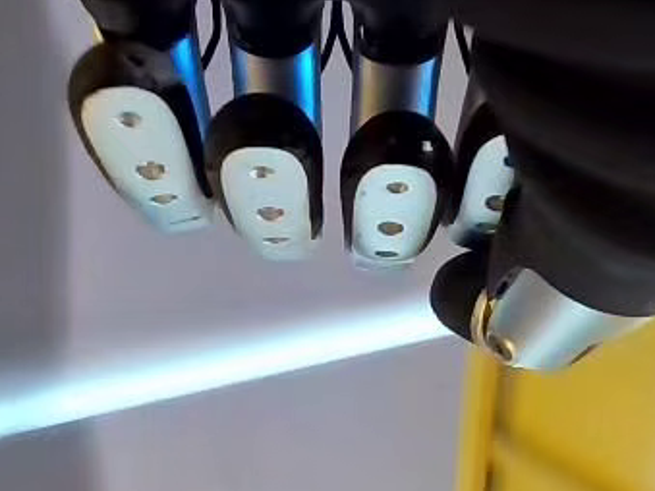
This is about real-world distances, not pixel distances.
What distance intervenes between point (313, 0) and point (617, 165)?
0.04 meters

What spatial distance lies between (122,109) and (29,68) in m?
0.60

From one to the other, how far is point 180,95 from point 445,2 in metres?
0.07

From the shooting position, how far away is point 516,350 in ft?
0.38

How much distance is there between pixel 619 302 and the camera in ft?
0.26

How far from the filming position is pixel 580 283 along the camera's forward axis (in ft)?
0.27

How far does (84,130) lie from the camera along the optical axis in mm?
109

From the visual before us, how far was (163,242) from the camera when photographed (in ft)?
2.39

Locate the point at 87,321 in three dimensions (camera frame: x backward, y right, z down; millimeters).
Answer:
(-702, -269, 88)

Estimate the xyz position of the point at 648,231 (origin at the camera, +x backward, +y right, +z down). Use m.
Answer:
(-0.061, 0.035, -0.002)

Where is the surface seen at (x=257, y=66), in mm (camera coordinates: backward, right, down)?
(-134, -15, -39)

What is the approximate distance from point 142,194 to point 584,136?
109mm

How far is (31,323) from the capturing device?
67.5 centimetres

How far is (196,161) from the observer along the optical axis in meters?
0.14

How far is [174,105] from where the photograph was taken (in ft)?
0.40

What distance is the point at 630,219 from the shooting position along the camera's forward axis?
0.06m
